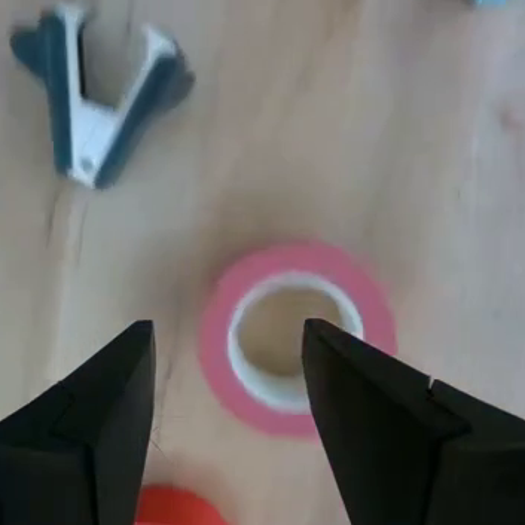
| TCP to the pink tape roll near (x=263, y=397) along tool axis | 1.3 inches |
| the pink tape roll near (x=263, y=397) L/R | right |
